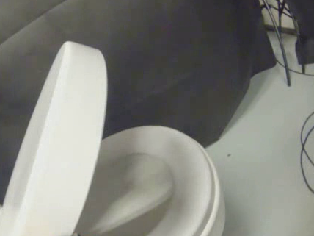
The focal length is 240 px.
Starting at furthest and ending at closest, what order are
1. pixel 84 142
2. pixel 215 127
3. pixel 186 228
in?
pixel 215 127
pixel 186 228
pixel 84 142

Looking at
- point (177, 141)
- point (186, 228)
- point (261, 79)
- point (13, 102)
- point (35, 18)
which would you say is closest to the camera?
point (186, 228)

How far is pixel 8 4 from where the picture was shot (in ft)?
1.525

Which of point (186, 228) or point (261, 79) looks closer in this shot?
point (186, 228)

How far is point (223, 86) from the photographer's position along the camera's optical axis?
30.69 inches

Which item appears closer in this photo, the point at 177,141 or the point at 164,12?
the point at 177,141

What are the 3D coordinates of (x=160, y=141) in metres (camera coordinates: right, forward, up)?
(0.005, 0.363, -0.040)

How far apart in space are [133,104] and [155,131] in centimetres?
31.6

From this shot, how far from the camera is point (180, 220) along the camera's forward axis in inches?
10.35

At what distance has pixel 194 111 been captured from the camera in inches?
29.85

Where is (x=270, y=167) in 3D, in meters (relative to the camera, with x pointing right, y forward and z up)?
(0.358, 0.666, -0.147)

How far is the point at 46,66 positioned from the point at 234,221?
677 mm

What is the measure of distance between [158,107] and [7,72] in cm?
43.4

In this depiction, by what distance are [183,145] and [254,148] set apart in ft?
1.687

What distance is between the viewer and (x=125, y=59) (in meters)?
0.616

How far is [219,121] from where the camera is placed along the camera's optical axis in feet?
2.748

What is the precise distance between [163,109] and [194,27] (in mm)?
293

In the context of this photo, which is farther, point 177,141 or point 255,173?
point 255,173

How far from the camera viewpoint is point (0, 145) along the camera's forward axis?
2.007 feet

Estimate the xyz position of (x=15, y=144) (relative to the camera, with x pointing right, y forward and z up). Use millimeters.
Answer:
(-422, 627, -84)

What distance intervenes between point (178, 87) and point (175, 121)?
12.2 centimetres

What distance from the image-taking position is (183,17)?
0.617 meters

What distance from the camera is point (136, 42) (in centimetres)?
60.7
